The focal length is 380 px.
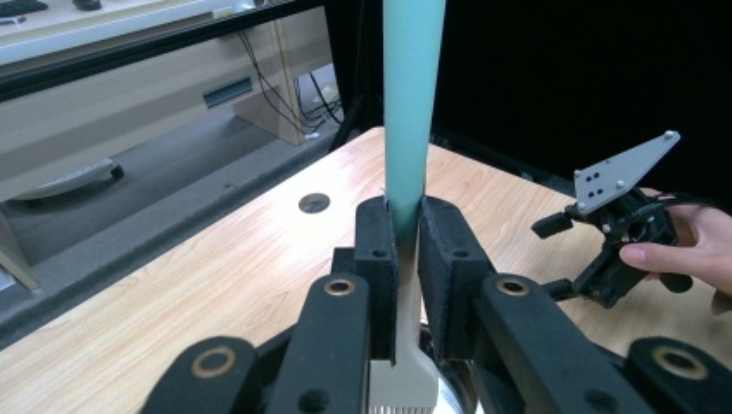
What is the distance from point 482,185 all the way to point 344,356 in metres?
0.57

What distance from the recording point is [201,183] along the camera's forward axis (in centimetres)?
168.8

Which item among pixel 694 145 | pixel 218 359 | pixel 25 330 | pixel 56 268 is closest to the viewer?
pixel 218 359

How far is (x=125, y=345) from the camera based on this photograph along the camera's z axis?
41.6 cm

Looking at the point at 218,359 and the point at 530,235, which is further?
the point at 530,235

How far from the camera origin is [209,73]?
141.3 centimetres

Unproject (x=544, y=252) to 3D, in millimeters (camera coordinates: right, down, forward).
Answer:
(228, 58, 478)

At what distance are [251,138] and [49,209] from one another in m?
0.93

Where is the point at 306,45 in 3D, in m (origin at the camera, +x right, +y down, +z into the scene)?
(-0.264, -0.714, 1.650)

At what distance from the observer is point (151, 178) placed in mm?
1745

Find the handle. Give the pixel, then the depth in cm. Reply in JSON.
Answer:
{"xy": [410, 104], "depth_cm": 8.3}

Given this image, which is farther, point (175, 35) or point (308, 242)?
point (175, 35)

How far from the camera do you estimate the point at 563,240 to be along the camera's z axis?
49.0 cm

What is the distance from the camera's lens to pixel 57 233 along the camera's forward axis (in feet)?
4.87

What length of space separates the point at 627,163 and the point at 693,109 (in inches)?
21.61

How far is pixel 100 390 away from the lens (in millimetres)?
378

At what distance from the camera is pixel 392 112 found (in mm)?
86

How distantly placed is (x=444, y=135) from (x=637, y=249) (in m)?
0.90
